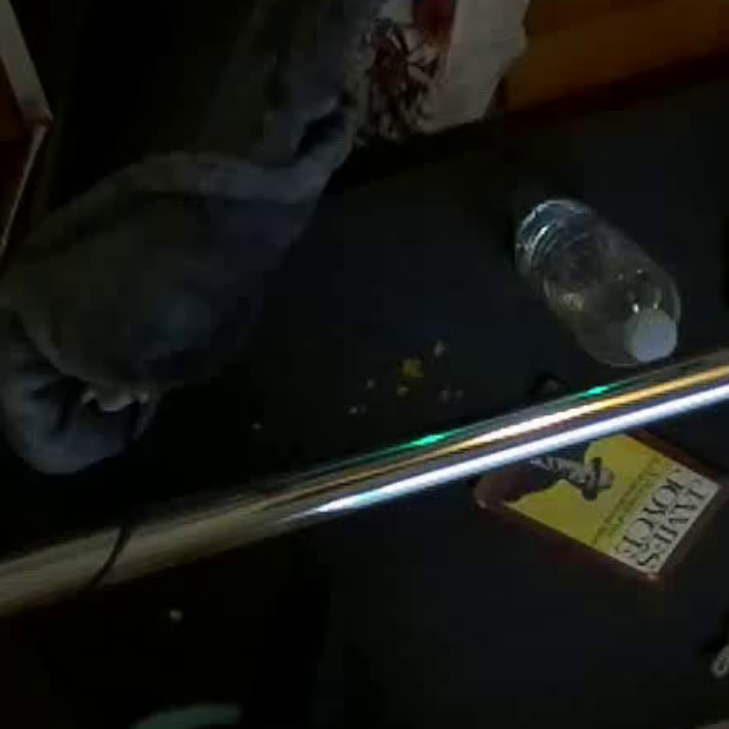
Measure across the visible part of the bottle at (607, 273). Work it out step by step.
Physical size ≈ 6.2 cm
Opposite edges: (562, 320), (636, 245)
Apparent size = sqrt((636 - 562)^2 + (320 - 245)^2) = 105 px
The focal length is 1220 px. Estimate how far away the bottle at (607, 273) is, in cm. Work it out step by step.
Depth = focal length * physical size / apparent size = 1220 * 6.2 / 105 = 72.0 cm
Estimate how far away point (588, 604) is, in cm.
97.7
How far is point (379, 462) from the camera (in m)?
0.42
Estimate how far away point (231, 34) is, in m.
0.47
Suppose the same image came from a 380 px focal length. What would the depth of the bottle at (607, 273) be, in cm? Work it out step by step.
Depth = focal length * physical size / apparent size = 380 * 6.2 / 105 = 22.4 cm
